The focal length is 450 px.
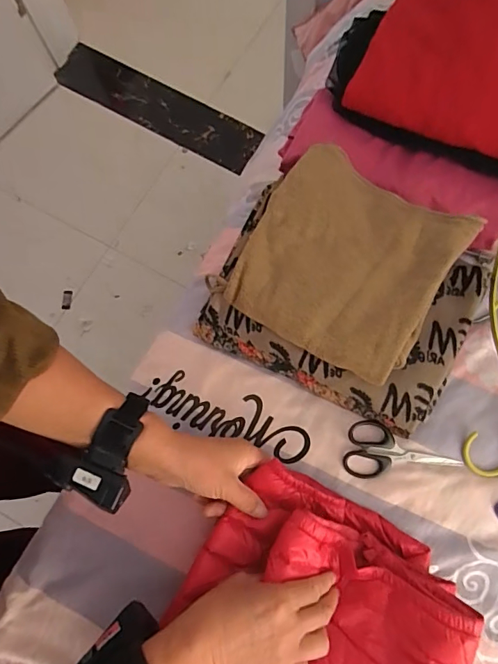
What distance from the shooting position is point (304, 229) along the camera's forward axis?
472mm

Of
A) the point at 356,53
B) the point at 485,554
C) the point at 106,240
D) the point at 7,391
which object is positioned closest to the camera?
the point at 7,391

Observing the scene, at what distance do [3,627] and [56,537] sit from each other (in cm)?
10.2

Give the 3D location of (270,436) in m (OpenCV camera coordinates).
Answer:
(0.026, 0.122, 0.504)

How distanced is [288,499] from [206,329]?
21.6cm

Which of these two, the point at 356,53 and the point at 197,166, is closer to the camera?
the point at 356,53

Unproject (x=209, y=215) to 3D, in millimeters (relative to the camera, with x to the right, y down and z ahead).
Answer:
(-113, -338, 1386)

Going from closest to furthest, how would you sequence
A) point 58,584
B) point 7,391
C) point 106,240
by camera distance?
point 7,391 < point 58,584 < point 106,240

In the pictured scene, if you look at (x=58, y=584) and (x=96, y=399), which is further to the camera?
(x=58, y=584)

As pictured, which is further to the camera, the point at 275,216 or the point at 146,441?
the point at 275,216

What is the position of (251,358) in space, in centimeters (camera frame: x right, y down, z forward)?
(0.4, 3.3, 52.9)

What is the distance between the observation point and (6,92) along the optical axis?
54.91 inches

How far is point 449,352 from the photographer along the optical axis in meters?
0.455

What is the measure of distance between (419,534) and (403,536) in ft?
0.077

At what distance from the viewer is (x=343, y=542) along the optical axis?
1.424 ft

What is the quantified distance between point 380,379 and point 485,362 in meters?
0.169

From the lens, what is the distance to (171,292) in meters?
1.357

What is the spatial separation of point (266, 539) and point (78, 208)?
1.287 metres

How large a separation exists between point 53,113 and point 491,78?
1.284 meters

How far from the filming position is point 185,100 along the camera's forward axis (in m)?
1.502

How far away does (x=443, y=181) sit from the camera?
0.539 metres

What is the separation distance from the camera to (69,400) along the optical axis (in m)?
0.411

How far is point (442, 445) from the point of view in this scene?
19.33 inches
